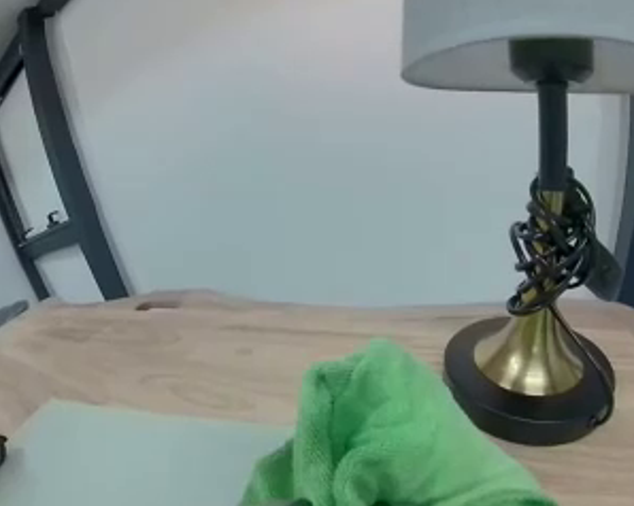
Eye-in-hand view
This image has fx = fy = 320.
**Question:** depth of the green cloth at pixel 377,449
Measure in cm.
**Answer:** 8.7 cm

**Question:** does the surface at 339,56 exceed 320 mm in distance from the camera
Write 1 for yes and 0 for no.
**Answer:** 1

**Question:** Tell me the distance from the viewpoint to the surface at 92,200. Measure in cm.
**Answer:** 117.2 cm

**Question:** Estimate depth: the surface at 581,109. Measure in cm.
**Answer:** 48.2 cm

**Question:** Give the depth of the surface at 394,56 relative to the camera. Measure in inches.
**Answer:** 23.9 in

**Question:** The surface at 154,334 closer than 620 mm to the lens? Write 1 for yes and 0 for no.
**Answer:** 1

